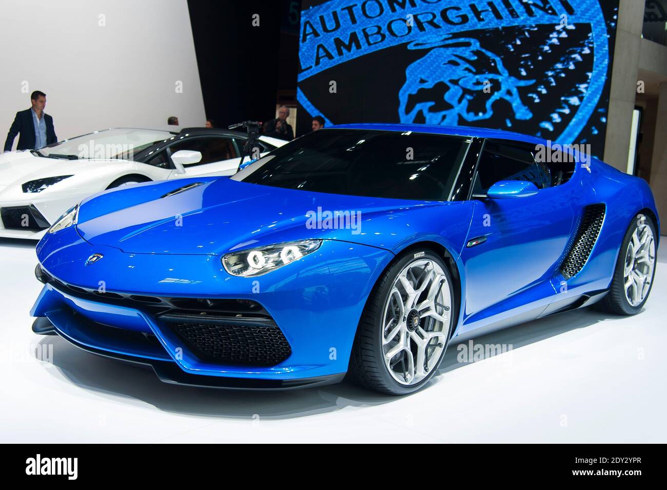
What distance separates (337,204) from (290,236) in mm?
393

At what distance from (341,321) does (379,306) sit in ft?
0.64

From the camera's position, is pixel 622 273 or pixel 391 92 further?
pixel 391 92

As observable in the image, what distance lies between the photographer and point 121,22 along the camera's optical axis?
12383mm

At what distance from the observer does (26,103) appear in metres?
10.9

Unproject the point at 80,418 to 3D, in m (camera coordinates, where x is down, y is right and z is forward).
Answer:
(0.64, -0.94, 2.56)

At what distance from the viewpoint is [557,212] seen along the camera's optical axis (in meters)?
3.68

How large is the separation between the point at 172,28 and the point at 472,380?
39.5 feet

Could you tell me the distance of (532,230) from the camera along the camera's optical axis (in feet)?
11.4

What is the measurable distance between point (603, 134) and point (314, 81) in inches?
203

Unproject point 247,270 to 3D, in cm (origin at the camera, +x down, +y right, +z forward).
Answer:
(9, -31, 251)

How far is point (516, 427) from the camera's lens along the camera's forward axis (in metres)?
2.78

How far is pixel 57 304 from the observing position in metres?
2.93

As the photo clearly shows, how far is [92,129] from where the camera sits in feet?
39.6

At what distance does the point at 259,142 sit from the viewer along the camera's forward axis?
7.57 metres

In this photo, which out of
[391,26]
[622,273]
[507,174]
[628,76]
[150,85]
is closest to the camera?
[507,174]

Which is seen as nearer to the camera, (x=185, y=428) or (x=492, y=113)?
(x=185, y=428)

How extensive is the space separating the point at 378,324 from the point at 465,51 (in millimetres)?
8216

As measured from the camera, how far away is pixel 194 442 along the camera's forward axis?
241 cm

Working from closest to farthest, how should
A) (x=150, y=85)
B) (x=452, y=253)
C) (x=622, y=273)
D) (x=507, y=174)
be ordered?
(x=452, y=253), (x=507, y=174), (x=622, y=273), (x=150, y=85)

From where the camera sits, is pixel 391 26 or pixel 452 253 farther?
pixel 391 26

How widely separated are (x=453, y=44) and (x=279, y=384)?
8.67 meters

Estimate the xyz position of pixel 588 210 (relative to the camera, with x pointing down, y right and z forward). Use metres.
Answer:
(-0.20, 1.47, 3.99)
